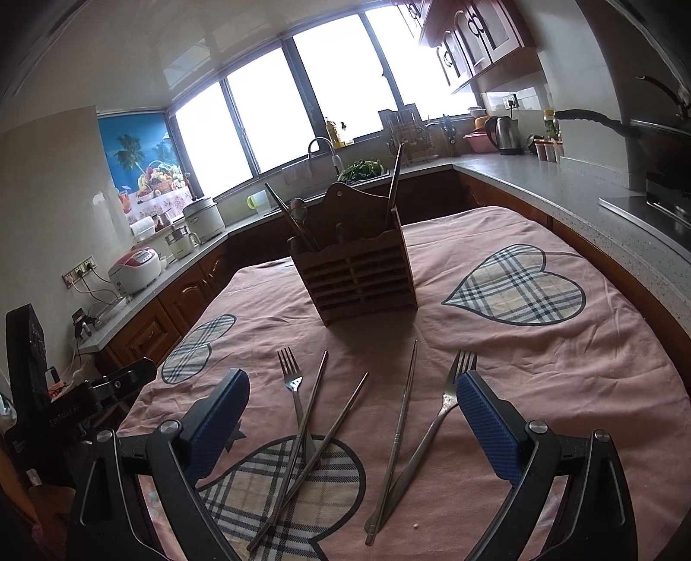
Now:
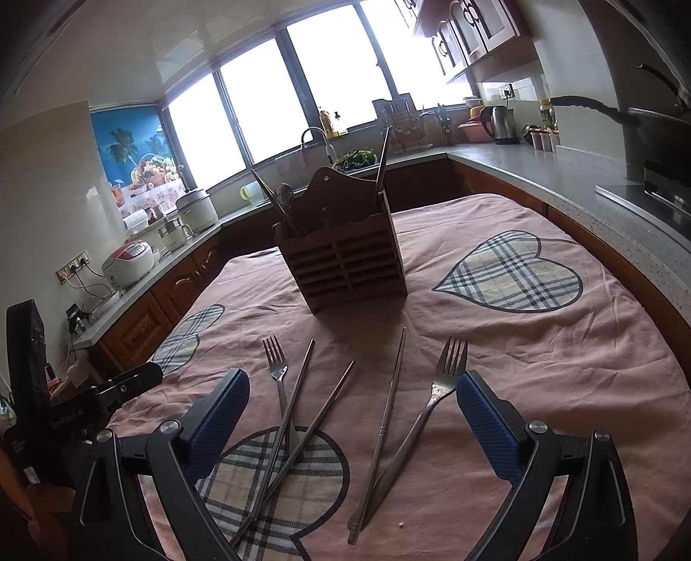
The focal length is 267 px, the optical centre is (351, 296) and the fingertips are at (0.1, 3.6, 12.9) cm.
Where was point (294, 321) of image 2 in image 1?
[307, 333]
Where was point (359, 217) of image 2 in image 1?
[372, 233]
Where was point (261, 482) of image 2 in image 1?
[279, 489]
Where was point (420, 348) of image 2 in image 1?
[431, 360]
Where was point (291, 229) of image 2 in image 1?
[305, 244]
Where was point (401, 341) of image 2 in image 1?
[413, 353]
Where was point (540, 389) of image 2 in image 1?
[545, 398]
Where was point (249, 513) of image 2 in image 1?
[267, 519]
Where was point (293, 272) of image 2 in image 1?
[307, 285]
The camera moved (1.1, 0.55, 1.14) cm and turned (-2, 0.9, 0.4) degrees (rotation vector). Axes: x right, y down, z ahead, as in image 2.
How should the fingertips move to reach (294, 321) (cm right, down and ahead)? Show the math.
Same point in image 1: (307, 333)
Lens distortion: small
With the camera's turn undone = (307, 333) rotated by (2, -0.9, -0.4) degrees = (303, 324)
Disparity in x = 303 - 294 = 9 px, too small to triangulate
Estimated depth ~ 37.9 cm
Right of the camera = (x - centre x) * depth / focal length = (294 - 351) * 37.9 / 267 = -8.1 cm
Down from the camera = (y - centre y) * depth / focal length = (321 - 296) * 37.9 / 267 = 3.5 cm
Offset = (right, down, depth) - fingertips = (-8.1, 3.5, 37.9) - (0.1, 3.6, 12.9) = (-8.2, -0.1, 25.0) cm
Between the fingers? no
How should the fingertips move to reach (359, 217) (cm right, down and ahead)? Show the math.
Same point in image 1: (372, 233)
Lens distortion: small
With the camera's turn undone = (372, 233) rotated by (2, -0.9, -0.4) degrees = (367, 223)
Disparity in x = 367 - 359 = 8 px, too small to triangulate
Estimated depth ~ 34.9 cm
Right of the camera ~ 1.1 cm
Down from the camera ~ -10.7 cm
Offset = (right, down, depth) - fingertips = (1.1, -10.7, 34.9) - (0.1, 3.6, 12.9) = (1.0, -14.3, 22.0) cm
Between the fingers? no
